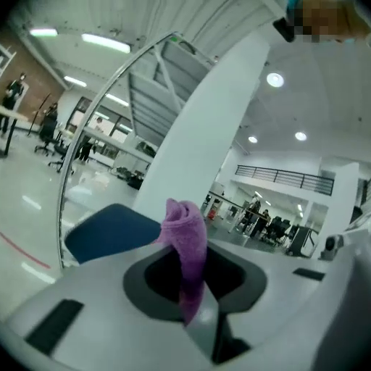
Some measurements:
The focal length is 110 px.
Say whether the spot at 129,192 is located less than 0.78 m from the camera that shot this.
nope

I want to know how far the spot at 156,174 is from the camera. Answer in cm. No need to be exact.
37 cm

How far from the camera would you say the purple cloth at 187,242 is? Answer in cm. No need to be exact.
8 cm

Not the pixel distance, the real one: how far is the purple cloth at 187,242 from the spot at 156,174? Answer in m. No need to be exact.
0.32 m

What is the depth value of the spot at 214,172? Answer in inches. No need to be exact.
18 in

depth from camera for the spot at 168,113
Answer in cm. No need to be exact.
81 cm

